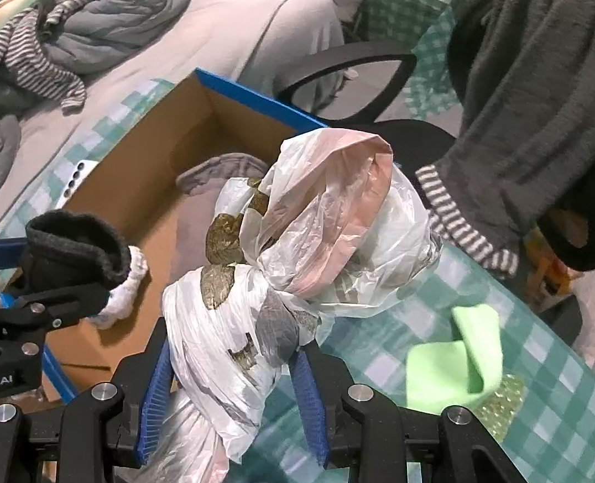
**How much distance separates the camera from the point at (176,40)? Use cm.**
86.7 centimeters

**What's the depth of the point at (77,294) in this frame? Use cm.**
13.8 centimeters

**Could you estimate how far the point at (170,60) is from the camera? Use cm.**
83.2 centimeters

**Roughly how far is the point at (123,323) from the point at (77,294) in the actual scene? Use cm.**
21.4 centimeters

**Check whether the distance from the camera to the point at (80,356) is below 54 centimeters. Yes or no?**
yes

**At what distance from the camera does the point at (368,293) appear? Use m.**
0.107 meters

